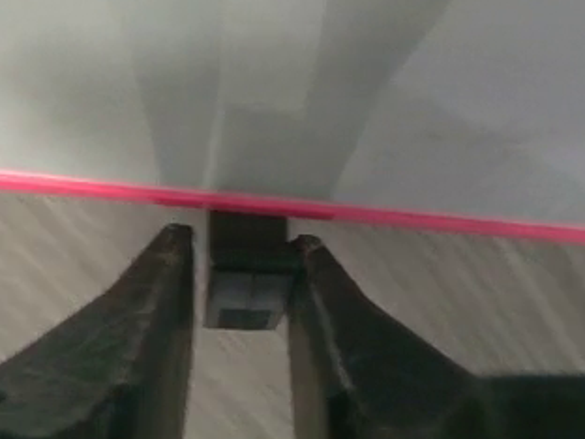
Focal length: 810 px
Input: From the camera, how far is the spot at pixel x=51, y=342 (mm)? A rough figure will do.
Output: 94mm
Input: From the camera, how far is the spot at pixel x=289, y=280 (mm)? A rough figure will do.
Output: 140mm
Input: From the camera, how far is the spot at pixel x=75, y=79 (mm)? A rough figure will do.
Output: 138mm
